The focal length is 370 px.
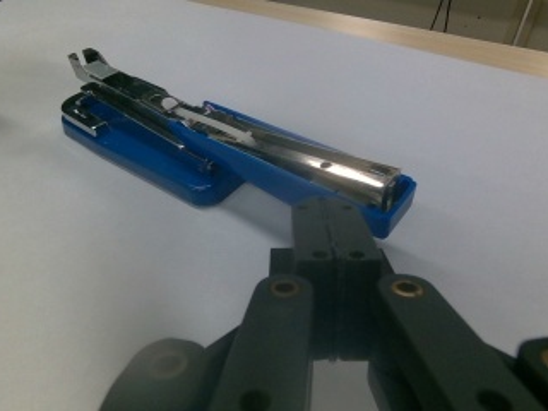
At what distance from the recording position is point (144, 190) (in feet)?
0.629

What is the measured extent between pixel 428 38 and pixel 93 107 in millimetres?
311

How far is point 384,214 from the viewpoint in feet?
0.407

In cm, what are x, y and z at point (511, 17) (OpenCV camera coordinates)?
(73.9, -58.5, 112.0)

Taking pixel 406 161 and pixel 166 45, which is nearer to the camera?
pixel 406 161

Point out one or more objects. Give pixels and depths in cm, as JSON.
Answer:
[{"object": "stapler", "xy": [226, 146], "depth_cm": 16.0}]

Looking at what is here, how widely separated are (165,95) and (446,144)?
155 mm

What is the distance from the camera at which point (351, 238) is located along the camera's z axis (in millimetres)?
81

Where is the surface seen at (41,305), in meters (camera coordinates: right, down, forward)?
(-0.091, 0.039, 0.148)

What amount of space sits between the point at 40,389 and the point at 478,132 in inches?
9.21

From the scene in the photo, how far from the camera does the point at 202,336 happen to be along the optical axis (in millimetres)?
133

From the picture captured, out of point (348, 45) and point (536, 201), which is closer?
point (536, 201)

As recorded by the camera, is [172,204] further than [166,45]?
No

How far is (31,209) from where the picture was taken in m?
0.188

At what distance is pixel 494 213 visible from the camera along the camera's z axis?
0.537ft

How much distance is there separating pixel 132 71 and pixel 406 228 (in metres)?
0.244

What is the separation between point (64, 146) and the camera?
0.742 feet

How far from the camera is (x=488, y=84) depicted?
0.800 ft
